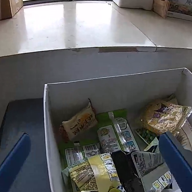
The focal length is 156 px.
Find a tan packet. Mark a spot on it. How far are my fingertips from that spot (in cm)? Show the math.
Where the fingertips would meet: pixel (95, 128), depth ~ 13.1 cm
Tan packet: pixel (79, 122), depth ~ 26.1 cm
Ahead = object depth - fingertip depth = 26.1 - 13.1 = 13.0 cm
Right of the fingertips ~ -2.7 cm
Down from the fingertips ~ 2.3 cm
Straight-line distance = sqrt(ahead**2 + right**2 + down**2) = sqrt(13.0**2 + (-2.7)**2 + 2.3**2) = 13.5 cm
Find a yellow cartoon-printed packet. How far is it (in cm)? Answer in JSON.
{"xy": [165, 118], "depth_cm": 27.0}
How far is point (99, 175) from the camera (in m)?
0.174
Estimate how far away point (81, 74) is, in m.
0.351
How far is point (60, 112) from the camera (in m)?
0.281
